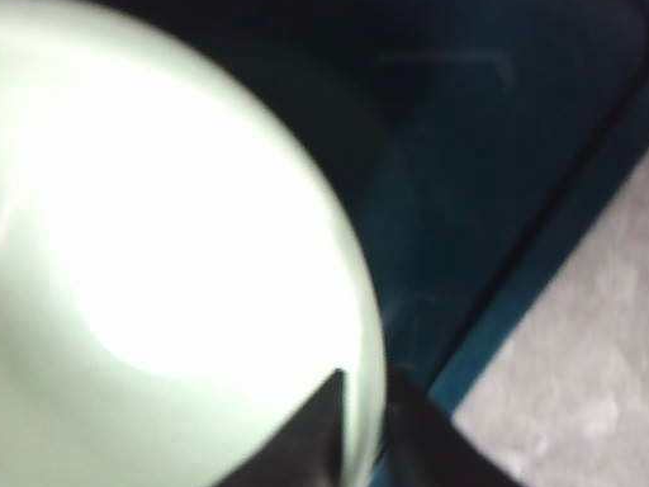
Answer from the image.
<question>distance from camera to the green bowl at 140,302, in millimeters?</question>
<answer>160 mm</answer>
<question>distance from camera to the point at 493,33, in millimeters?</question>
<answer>133 mm</answer>
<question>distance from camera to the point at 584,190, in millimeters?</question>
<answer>139 mm</answer>
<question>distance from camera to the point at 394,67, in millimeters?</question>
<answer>140 mm</answer>
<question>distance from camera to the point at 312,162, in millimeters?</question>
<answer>150 mm</answer>
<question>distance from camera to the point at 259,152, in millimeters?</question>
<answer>142 mm</answer>
